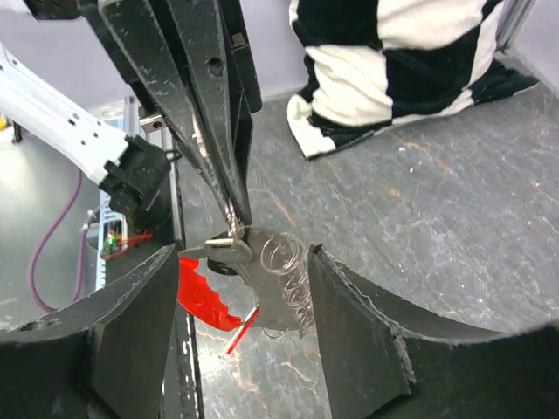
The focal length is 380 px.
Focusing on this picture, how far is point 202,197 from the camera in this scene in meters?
0.604

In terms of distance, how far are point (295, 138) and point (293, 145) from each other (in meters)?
0.013

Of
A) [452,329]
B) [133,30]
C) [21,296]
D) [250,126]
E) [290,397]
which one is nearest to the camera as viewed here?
[452,329]

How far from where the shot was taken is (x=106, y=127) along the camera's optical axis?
0.451m

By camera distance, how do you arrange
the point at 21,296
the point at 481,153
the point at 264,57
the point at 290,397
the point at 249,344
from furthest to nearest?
the point at 264,57 > the point at 481,153 > the point at 21,296 > the point at 249,344 > the point at 290,397

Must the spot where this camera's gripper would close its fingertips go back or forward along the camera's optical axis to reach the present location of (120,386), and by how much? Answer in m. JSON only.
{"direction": "back", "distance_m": 0.071}

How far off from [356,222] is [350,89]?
0.695 ft

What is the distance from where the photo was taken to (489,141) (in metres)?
0.665

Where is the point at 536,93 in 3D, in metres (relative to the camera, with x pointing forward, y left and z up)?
(0.732, -0.470, 0.213)

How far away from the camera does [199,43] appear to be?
0.171 metres

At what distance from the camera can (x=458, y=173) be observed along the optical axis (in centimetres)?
62.8

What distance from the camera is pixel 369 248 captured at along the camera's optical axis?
0.550 m

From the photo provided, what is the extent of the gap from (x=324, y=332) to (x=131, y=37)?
147mm

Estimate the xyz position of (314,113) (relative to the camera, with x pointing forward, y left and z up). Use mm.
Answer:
(670, -59, 169)

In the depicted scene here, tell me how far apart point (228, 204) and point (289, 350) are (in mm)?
330

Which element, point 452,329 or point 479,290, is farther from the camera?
point 479,290

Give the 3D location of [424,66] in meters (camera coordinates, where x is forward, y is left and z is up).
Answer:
(0.583, -0.215, 0.214)

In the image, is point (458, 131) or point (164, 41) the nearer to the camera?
point (164, 41)

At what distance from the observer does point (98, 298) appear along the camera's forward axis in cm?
8.9

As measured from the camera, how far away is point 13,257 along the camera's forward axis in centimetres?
53.9

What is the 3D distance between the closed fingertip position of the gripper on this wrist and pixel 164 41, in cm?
10.3

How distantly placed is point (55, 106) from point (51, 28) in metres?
0.301

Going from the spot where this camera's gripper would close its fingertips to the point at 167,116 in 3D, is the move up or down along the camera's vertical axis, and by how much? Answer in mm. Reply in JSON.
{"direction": "up", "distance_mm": 63}

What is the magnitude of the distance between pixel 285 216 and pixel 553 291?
0.364 meters

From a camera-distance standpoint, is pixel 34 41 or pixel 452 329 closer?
pixel 452 329

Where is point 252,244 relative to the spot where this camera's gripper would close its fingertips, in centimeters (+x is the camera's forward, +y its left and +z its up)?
(5.0, 0.0, -0.1)

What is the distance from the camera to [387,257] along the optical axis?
0.542m
